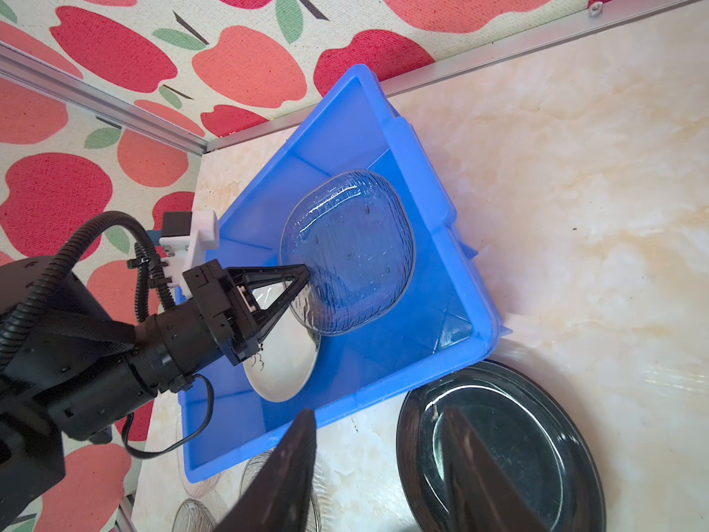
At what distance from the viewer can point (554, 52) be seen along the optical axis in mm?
239

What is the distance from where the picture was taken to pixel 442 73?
326 mm

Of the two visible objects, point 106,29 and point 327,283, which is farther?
point 106,29

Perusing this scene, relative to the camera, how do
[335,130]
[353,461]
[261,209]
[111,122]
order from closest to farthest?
[335,130]
[353,461]
[261,209]
[111,122]

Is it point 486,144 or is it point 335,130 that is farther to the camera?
point 335,130

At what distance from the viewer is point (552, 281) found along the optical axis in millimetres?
223

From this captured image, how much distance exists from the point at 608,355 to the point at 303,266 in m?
0.270

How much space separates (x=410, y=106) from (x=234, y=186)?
0.370m

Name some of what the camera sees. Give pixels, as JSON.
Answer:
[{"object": "clear glass plate", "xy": [352, 258]}]

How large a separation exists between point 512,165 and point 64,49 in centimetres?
66.3

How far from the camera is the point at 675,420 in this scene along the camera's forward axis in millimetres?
172

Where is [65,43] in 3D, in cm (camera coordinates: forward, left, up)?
(46.5, 42.7, 31.0)

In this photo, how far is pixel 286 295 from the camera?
298 millimetres

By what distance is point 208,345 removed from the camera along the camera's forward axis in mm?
259

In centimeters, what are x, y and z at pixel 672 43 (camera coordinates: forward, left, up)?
(19.0, -22.9, 14.9)

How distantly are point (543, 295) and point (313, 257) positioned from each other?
0.225 m

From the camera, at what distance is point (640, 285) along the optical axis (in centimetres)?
18.9

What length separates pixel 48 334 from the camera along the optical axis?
0.194 metres
